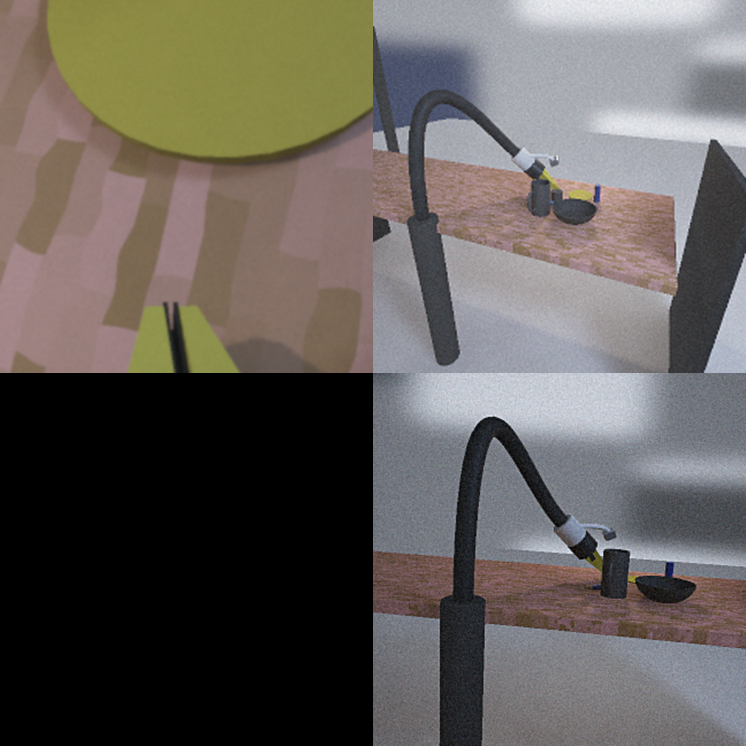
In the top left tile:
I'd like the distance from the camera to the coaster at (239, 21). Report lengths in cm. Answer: 14.4 centimetres.
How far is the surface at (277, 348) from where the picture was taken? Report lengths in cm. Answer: 11.8 centimetres.
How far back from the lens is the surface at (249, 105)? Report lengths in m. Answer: 0.135 metres.
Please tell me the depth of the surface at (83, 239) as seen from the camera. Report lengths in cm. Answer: 13.1 centimetres.
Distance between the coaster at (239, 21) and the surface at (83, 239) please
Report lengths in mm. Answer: 68 millimetres.
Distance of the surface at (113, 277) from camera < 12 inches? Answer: Yes.
